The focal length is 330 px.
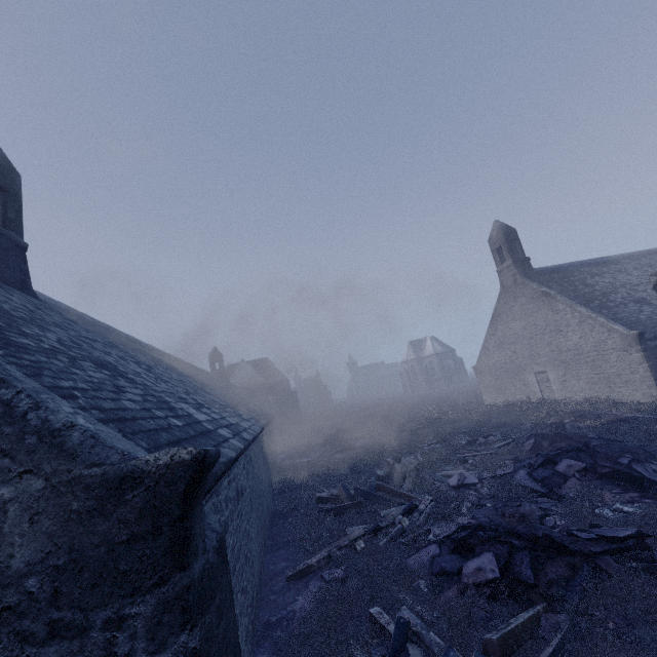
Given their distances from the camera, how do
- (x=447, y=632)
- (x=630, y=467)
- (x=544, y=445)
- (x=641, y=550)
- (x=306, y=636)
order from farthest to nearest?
(x=544, y=445), (x=630, y=467), (x=641, y=550), (x=306, y=636), (x=447, y=632)

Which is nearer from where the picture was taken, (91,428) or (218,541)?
(91,428)

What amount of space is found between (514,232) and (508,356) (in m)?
8.99

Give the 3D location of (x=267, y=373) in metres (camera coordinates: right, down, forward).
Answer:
(-10.11, 7.39, 54.38)

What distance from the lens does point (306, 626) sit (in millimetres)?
4781

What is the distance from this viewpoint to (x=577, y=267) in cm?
2352

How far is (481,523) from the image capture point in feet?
20.6

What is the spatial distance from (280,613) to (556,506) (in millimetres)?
5759

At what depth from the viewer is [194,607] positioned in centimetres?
199

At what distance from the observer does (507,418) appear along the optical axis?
19344 mm

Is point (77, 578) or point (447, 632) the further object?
point (447, 632)

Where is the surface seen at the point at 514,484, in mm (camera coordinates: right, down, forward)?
(4551, 3799, 8023)

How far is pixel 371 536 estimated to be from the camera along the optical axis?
7152mm

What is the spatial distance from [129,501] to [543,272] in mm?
27045

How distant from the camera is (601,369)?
17547 millimetres

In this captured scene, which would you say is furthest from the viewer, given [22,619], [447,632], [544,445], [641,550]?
[544,445]

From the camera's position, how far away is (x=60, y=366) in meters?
4.25

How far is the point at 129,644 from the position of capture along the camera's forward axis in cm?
185

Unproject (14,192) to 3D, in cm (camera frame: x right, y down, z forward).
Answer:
(-938, -407, 982)

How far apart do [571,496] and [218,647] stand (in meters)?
8.08

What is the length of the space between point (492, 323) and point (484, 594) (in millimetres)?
23917

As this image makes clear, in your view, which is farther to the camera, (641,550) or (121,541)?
(641,550)

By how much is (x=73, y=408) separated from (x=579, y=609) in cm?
594
